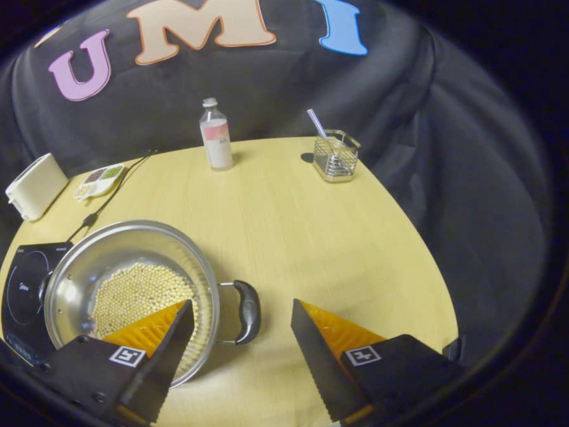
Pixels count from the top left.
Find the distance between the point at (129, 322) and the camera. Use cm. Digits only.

19.0

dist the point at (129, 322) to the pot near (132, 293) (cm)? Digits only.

5.6

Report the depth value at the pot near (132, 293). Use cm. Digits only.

22.7

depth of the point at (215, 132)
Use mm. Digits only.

391

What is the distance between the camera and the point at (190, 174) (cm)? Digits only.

46.1

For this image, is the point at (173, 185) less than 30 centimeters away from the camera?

No

